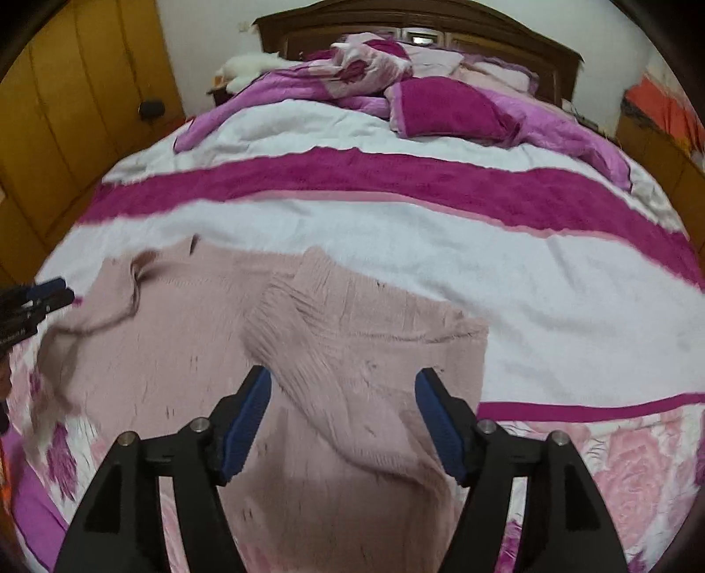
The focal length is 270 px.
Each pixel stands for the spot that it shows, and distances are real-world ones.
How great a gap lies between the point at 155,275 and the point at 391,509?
31.0 cm

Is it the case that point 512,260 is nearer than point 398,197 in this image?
Yes

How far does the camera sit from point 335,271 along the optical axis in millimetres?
227

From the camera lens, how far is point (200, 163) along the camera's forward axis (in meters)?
0.462

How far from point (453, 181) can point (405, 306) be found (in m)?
0.229

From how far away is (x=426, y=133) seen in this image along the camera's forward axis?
1.342 feet

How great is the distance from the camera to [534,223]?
9.80 inches

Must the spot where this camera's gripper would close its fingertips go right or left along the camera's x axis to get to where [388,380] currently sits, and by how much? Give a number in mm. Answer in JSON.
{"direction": "right", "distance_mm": 31}

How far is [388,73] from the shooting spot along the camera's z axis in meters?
0.474

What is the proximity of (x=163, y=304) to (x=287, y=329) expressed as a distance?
0.147 meters

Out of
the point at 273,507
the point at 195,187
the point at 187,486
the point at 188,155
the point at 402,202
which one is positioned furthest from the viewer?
the point at 188,155

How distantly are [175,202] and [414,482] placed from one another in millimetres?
488

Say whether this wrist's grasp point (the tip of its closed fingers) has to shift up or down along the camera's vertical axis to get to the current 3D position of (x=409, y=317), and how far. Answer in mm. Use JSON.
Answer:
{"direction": "up", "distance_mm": 25}

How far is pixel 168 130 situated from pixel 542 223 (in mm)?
2504

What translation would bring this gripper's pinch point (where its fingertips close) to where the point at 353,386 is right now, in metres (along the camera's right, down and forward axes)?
(0.007, 0.017, 0.035)

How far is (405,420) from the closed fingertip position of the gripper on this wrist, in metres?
0.057

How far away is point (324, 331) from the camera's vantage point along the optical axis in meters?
0.193

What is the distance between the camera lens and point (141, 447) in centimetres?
6.1

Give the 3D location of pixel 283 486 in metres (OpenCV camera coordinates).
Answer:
(-0.034, 0.110, 0.130)

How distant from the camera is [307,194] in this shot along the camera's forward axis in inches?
11.90

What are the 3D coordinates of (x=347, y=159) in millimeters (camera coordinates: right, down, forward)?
(11, -216, 374)

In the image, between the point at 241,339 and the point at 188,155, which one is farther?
the point at 188,155

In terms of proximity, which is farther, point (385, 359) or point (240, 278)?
point (240, 278)

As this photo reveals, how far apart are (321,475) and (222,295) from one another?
0.576 feet

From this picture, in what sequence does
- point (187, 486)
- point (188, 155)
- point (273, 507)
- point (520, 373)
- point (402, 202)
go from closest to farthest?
point (187, 486) < point (273, 507) < point (520, 373) < point (402, 202) < point (188, 155)

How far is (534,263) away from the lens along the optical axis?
0.702 feet

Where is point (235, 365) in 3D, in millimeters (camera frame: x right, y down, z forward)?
(-77, 48, 185)
